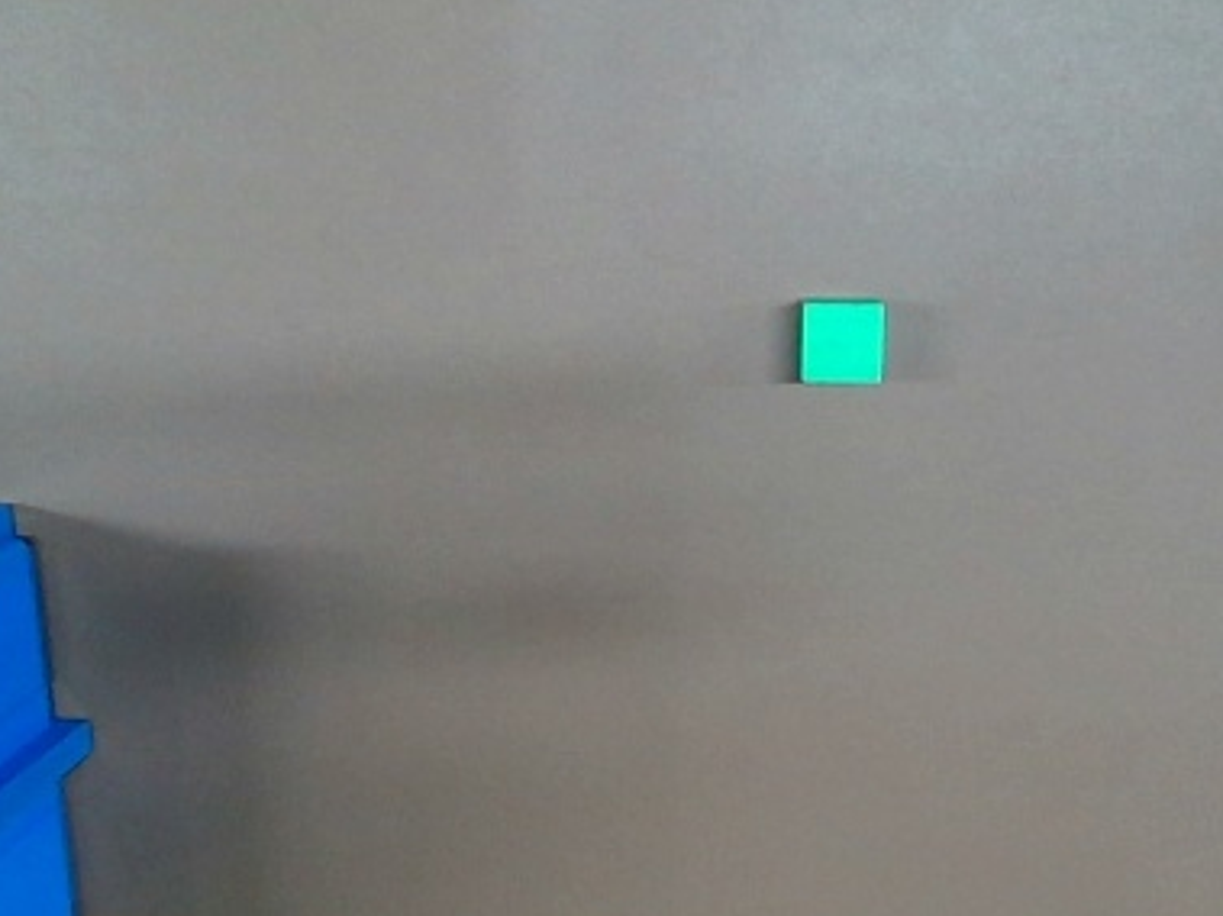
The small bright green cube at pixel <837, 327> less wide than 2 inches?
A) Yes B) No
A
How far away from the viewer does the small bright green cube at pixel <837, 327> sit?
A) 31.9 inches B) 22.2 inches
B
